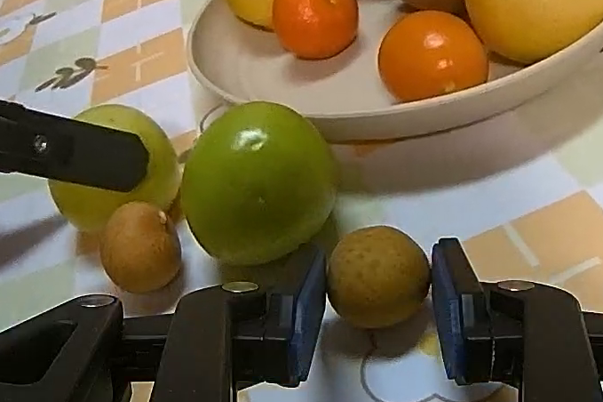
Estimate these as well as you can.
Taking the top-left corner as the origin, which would have the minimum y pixel coordinate, the green fruit @ [263, 176] or the small orange fruit @ [431, 52]?
Answer: the small orange fruit
If you rotated this photo by 180 degrees, would the small orange fruit @ [431, 52] be the higher of the two, compared with the green fruit @ [263, 176]?
Answer: no
Is the small orange fruit @ [431, 52] farther from the right or left edge of the photo?
Answer: left
